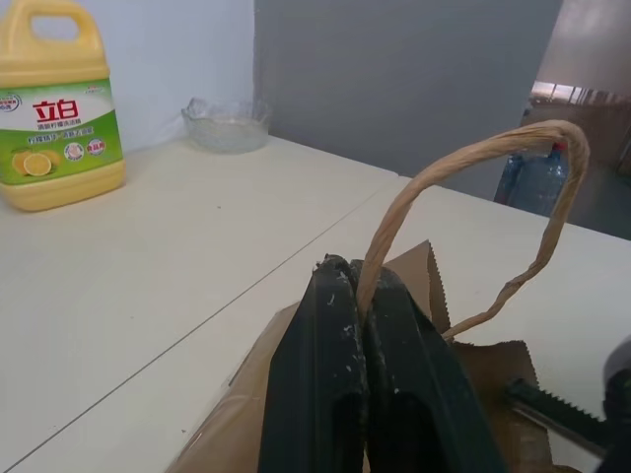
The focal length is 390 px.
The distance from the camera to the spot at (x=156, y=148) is 69.1 cm.
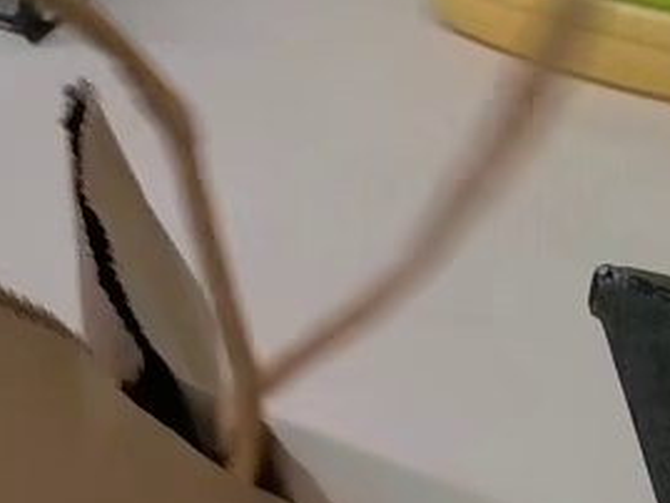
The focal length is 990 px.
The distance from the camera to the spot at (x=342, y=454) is 26.2 cm.
